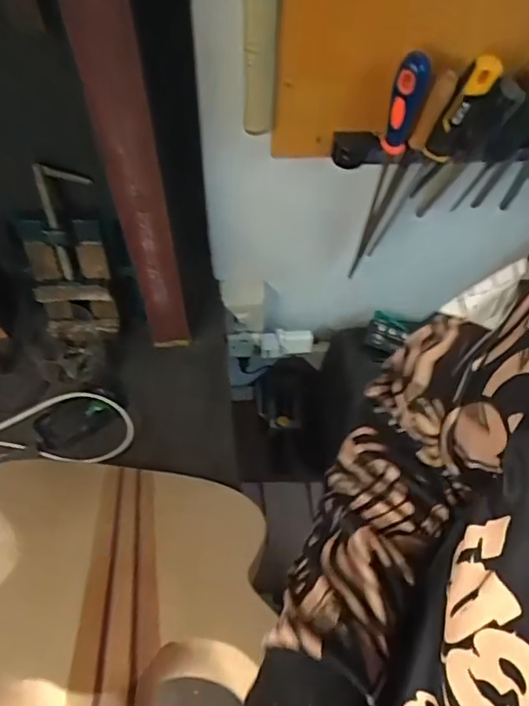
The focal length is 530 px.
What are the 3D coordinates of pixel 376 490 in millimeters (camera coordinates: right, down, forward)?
(74, 91, 344)

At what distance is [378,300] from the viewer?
912mm

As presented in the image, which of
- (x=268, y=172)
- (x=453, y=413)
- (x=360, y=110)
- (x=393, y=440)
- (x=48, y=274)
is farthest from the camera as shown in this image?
(x=48, y=274)

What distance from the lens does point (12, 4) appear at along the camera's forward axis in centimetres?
47.4

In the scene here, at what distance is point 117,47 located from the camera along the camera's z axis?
0.456 m

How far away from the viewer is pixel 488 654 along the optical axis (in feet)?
0.720

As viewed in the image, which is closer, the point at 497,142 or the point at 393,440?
the point at 393,440

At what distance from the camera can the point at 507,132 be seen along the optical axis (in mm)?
558

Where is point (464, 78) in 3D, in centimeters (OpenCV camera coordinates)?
(18.0, -24.6, 50.2)

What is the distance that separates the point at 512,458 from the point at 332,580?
0.135 meters

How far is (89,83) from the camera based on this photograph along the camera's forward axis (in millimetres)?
485

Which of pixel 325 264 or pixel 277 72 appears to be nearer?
pixel 277 72

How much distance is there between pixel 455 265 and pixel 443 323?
504 millimetres

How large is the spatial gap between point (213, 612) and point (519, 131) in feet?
2.175

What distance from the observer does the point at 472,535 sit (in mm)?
251

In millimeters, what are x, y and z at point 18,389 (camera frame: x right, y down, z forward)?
(-354, 54, 761)

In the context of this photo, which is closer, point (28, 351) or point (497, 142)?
point (497, 142)

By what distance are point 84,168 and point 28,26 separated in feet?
0.545

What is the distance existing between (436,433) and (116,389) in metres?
0.539

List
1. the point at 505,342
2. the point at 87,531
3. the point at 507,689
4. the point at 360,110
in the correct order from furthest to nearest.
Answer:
1. the point at 360,110
2. the point at 87,531
3. the point at 505,342
4. the point at 507,689

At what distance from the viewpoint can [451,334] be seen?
1.126ft

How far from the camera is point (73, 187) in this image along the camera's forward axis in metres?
0.678

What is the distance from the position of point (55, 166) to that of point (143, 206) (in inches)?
5.70
